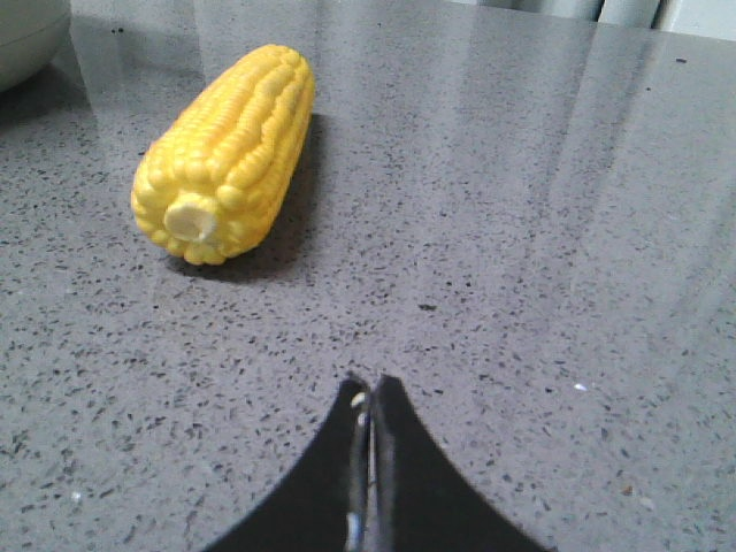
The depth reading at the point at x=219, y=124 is 19.7 cm.
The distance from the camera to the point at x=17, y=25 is 27.9 cm.
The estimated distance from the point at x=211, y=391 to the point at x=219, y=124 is 9.2 cm.
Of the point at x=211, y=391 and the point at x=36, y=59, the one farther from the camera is the point at x=36, y=59.
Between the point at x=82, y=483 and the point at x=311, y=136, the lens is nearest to the point at x=82, y=483.
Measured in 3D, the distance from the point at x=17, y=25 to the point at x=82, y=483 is 24.3 cm.
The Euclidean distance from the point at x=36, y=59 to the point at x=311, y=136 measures 15.0 cm.
